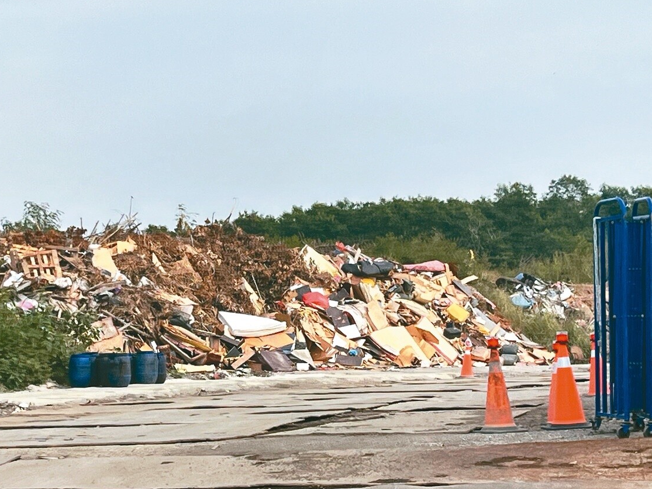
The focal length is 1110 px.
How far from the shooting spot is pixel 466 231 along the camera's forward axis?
64535 millimetres

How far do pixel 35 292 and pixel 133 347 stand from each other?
9.09ft

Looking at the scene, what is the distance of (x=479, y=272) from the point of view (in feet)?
140

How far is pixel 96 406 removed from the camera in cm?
1595

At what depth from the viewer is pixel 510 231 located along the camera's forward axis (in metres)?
65.6

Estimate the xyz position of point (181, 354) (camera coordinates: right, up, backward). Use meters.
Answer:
(-3.22, -2.45, -24.74)

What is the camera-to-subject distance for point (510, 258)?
62.5 m

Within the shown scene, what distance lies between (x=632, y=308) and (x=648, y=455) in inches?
67.4

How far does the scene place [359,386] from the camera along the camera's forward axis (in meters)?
20.3

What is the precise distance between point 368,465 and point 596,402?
2.50 meters

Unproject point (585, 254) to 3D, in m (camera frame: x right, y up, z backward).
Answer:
(12.28, -0.46, -52.74)

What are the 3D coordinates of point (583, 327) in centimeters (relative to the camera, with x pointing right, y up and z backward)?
(899, -291, -3890)

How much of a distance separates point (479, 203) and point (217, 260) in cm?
4061

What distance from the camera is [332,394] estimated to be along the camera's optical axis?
17.4m

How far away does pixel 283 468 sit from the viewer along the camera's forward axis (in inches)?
320

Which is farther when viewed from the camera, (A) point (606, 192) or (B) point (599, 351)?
(A) point (606, 192)

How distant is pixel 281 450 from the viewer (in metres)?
9.24

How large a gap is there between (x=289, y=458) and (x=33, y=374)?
1175 cm

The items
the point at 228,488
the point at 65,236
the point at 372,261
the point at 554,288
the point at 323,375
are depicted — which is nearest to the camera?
the point at 228,488

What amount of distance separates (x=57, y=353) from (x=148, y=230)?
2224cm

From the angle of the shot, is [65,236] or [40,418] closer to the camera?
[40,418]

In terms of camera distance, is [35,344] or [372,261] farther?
[372,261]

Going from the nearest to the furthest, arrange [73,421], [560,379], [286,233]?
1. [560,379]
2. [73,421]
3. [286,233]
